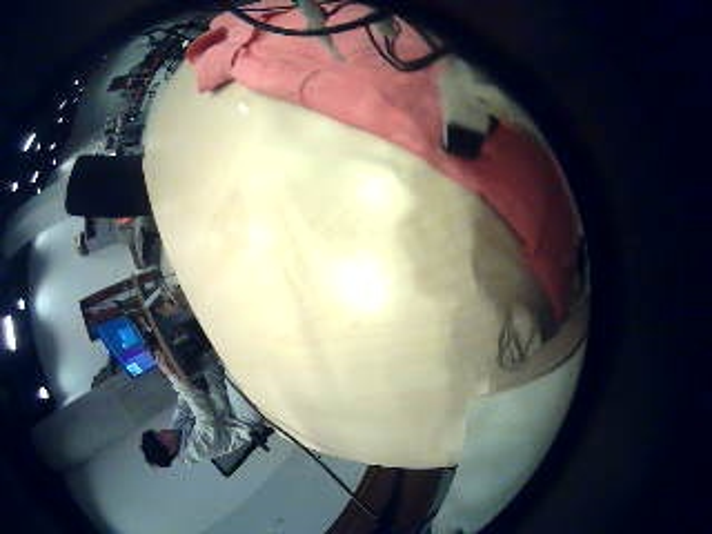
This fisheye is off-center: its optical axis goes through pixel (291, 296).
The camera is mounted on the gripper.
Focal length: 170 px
the surface at x=270, y=172 further than 7 in from cam -> No
How far back from the lens is the surface at x=394, y=167? Round it. Use a full sentence. -> In this image, the depth of the surface at x=394, y=167 is roughly 2 in.
distance the surface at x=270, y=172 and the surface at x=290, y=430
Round it. Use a full sentence. -> The distance of the surface at x=270, y=172 from the surface at x=290, y=430 is about 14 in.
